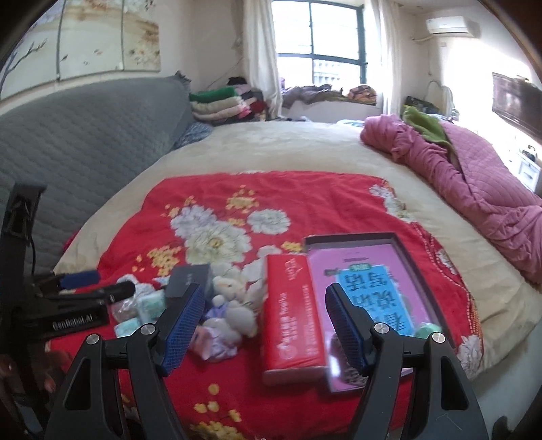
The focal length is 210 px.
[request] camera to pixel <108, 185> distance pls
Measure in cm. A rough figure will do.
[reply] 72 cm
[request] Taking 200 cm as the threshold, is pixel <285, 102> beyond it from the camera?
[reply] Yes
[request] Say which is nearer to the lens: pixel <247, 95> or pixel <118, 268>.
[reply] Pixel <118, 268>
